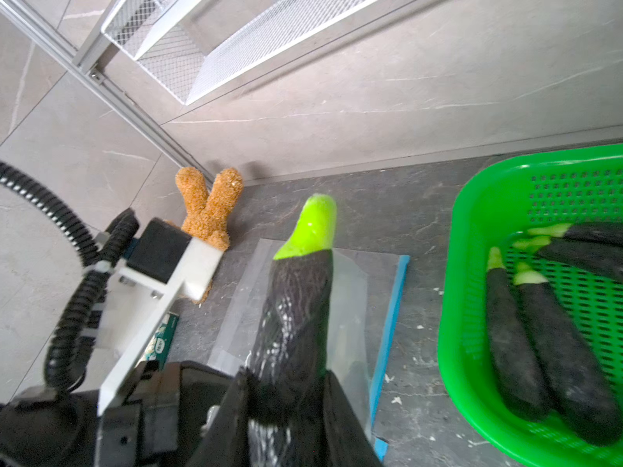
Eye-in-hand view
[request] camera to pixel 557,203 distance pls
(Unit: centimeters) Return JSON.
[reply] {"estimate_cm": 31.4}
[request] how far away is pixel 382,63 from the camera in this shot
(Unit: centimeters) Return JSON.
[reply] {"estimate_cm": 39.3}
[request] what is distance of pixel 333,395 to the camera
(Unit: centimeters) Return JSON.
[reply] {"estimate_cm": 7.5}
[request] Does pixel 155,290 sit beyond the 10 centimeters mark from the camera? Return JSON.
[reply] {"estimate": true}
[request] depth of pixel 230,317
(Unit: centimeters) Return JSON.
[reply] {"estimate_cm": 52.6}
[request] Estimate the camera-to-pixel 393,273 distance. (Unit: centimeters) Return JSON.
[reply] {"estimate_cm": 41.0}
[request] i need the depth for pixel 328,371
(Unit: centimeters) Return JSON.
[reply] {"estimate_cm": 8.1}
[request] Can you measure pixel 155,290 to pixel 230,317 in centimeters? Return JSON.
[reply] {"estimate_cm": 42.2}
